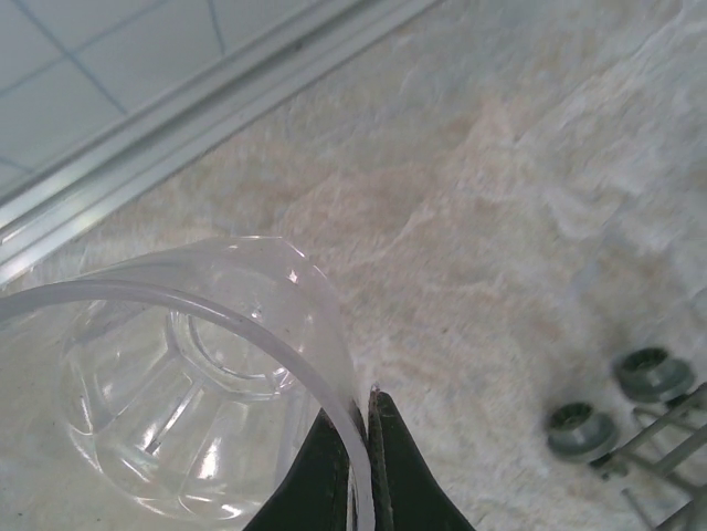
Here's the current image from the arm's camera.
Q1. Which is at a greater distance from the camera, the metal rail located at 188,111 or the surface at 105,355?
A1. the metal rail located at 188,111

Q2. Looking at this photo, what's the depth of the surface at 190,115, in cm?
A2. 23.3 centimetres

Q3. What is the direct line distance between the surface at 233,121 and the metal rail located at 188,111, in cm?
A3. 2.7 centimetres

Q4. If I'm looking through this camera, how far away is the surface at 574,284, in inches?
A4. 9.8 inches

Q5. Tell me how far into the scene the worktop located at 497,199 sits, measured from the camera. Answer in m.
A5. 0.246 metres

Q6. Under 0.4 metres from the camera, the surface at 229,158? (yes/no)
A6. yes

